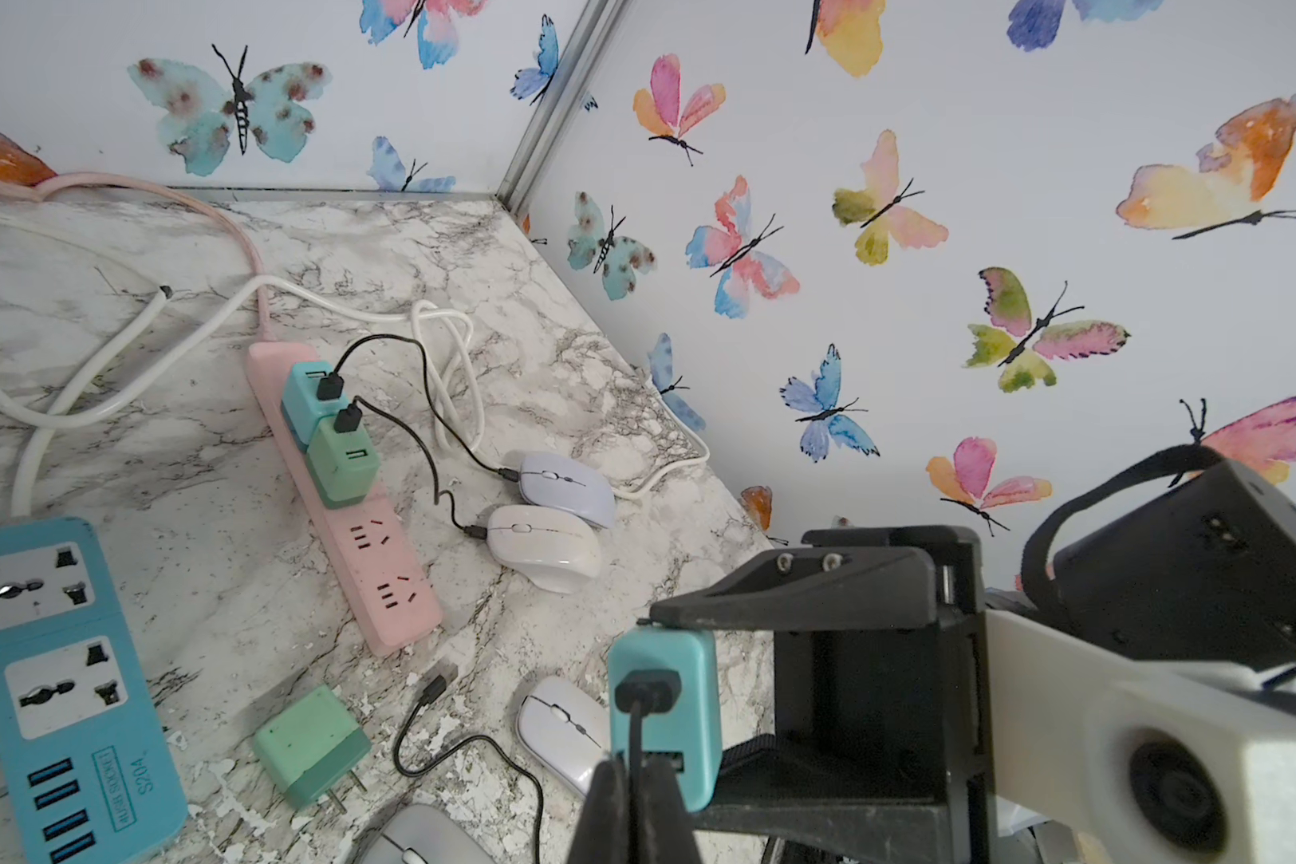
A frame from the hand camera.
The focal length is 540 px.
sensor-to-teal charger block seen at (680, 735) distance: 13.3cm
length estimate for the white mouse seen at (542, 542): 10.6cm
nearer to lens (the pink power strip seen at (372, 555) / the blue power strip seen at (96, 791)): the blue power strip
